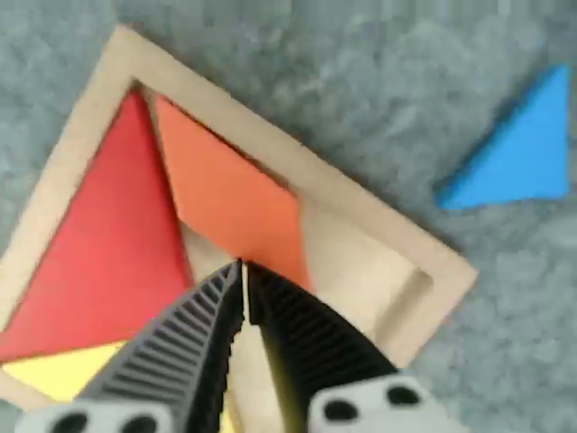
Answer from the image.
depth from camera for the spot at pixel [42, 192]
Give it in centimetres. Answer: Roughly 11.5 centimetres.
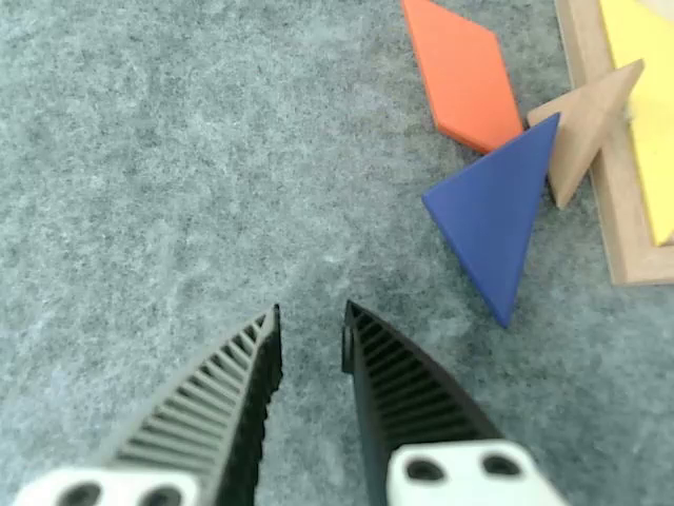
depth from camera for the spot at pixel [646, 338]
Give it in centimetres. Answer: Roughly 14.6 centimetres.
